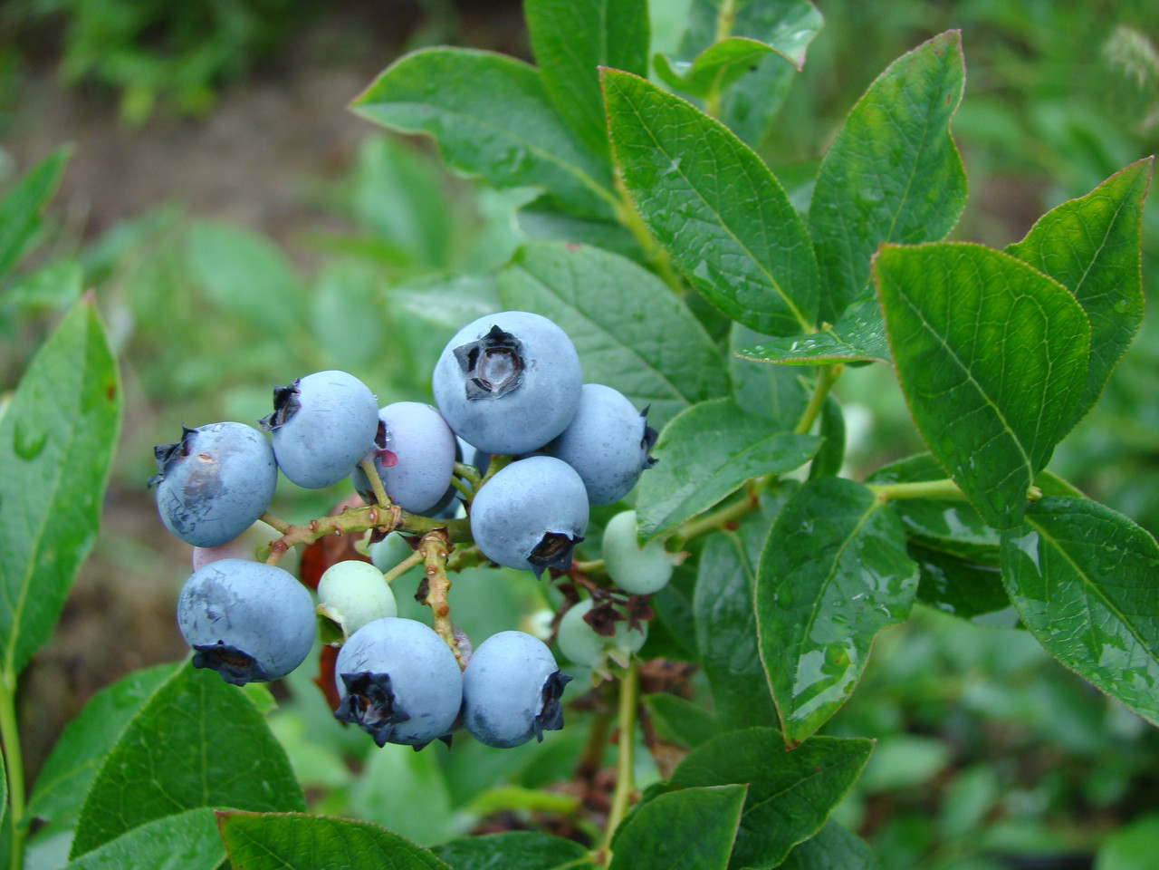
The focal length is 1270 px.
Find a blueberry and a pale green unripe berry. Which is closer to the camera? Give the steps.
Blueberry: pixel (508, 381), depth ≈ 12.8 cm
Pale green unripe berry: pixel (595, 642), depth ≈ 15.3 cm
Compare the depths: 12.8 < 15.3
Closer: blueberry
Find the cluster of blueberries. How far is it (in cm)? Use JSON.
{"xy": [415, 468], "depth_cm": 13.1}
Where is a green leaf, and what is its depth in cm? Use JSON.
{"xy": [890, 169], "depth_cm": 14.6}
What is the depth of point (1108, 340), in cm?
13.9
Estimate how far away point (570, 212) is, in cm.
19.3
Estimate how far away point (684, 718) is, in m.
0.19
